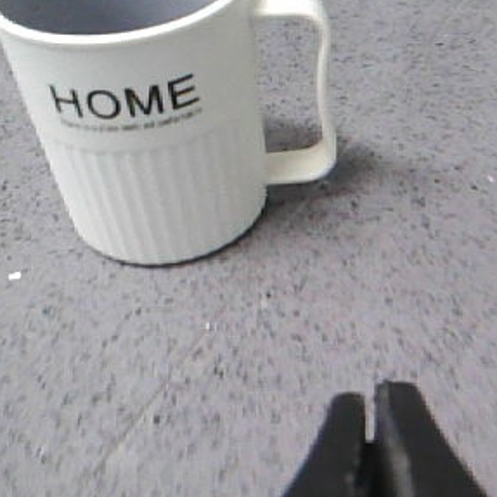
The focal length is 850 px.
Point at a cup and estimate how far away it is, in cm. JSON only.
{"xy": [141, 35], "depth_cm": 23.9}
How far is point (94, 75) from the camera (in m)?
0.245
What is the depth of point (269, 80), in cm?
40.0
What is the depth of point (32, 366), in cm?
27.3
